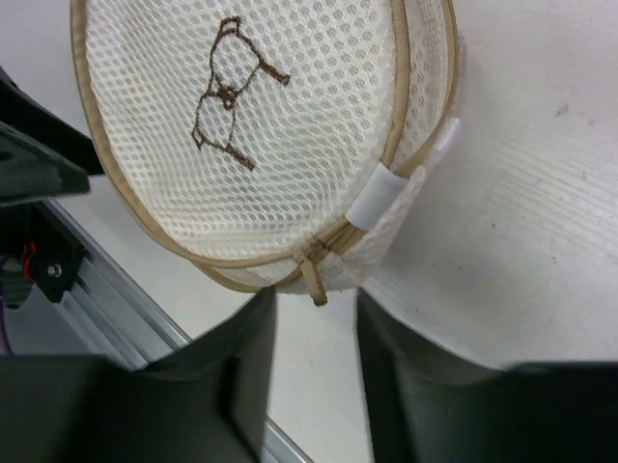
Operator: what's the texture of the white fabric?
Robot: mesh with small holes
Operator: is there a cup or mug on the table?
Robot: no, no cup or mug in view
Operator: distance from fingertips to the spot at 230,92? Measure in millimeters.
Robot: 84
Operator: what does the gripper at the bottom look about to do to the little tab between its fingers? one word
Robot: Grasp
